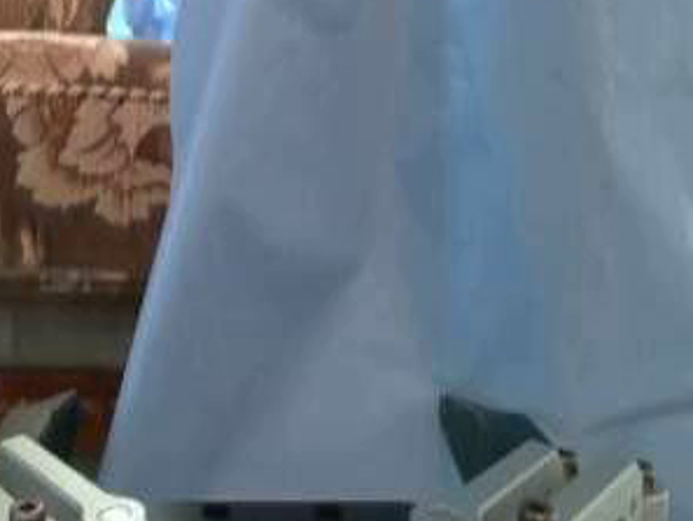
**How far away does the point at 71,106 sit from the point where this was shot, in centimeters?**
83 centimeters.

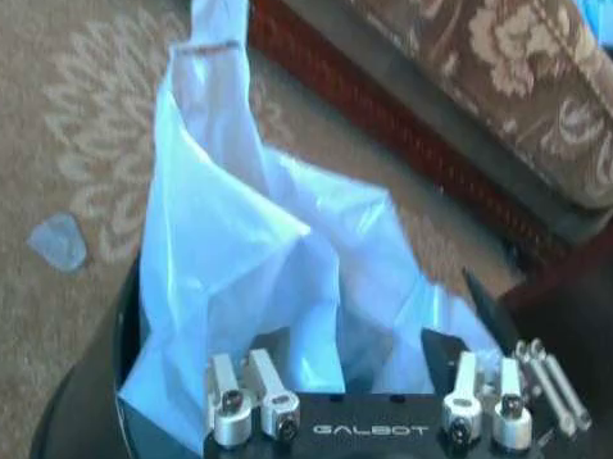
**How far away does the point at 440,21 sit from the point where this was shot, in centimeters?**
65 centimeters.

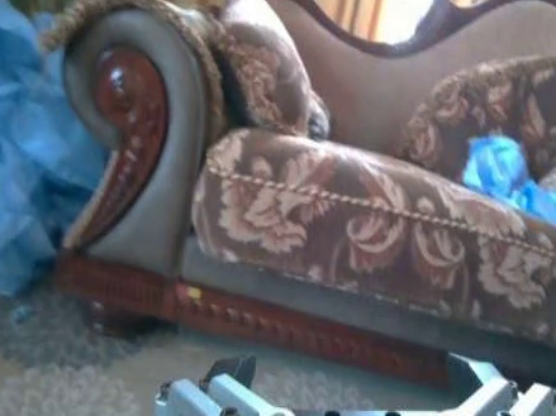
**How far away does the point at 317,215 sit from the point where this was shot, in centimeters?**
91 centimeters.

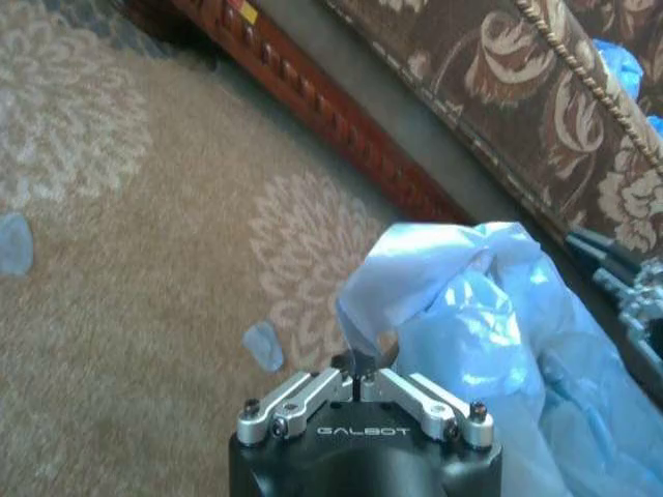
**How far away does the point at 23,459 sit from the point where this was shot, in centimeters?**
27 centimeters.

